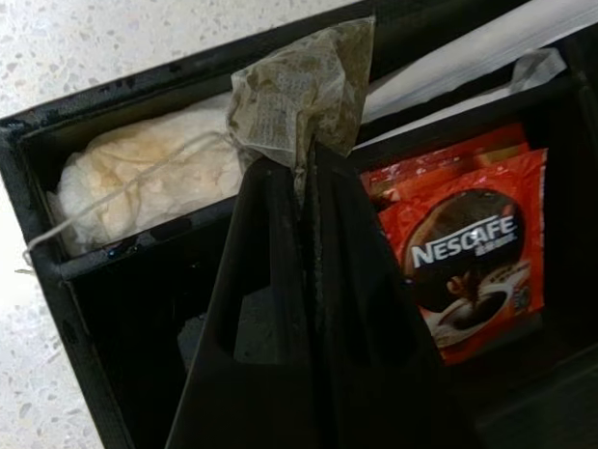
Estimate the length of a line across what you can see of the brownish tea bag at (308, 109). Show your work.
True size ≈ 3.4 cm
Edge pixels: (238, 148), (368, 77)
Size in pixels = √((368 - 238)² + (148 - 77)²) = 148 px
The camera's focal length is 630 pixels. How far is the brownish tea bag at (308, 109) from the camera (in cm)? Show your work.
Distance from the camera = focal length × true size / size in pixels = 630 × 3.4 / 148 = 14.5 cm
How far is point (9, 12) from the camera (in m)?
0.238
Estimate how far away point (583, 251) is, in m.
0.194
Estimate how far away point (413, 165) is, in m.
0.184
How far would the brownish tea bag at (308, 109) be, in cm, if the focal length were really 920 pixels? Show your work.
Distance from the camera = focal length × true size / size in pixels = 920 × 3.4 / 148 = 21.1 cm
